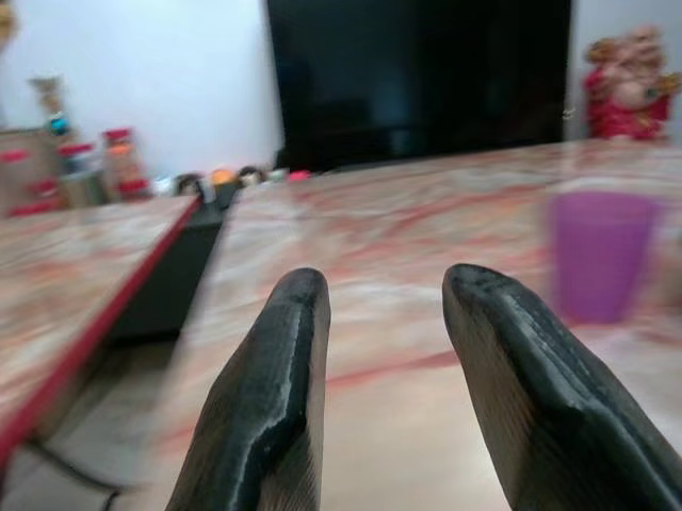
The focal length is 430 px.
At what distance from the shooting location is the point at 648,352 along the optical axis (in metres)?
0.271

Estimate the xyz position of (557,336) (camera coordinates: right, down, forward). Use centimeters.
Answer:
(3.4, 1.4, 6.7)

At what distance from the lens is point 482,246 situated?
1.532ft

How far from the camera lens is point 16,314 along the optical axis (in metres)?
0.445

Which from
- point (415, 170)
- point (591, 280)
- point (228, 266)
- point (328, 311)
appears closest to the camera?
point (328, 311)

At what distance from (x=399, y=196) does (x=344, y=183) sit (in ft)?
0.564

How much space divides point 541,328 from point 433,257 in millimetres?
396

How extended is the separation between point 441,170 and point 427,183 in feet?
0.344

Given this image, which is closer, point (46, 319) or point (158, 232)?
point (46, 319)

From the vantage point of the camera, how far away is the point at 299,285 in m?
0.088

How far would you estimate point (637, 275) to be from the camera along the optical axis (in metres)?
0.281

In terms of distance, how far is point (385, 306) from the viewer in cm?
36.9

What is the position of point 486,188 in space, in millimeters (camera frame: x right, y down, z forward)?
(247, -101, 712)

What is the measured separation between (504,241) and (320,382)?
0.443 meters

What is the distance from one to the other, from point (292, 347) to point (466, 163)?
91.2 cm

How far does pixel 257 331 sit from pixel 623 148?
1.035 metres

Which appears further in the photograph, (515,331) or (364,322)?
(364,322)

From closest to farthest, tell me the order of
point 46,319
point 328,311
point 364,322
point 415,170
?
point 328,311
point 364,322
point 46,319
point 415,170

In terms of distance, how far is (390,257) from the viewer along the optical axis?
47.3cm

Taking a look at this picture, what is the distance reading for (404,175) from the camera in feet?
2.874

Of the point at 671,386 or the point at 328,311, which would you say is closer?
the point at 328,311

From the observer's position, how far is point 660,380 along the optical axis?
248 mm

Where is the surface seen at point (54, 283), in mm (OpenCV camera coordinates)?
(-341, 41, 521)
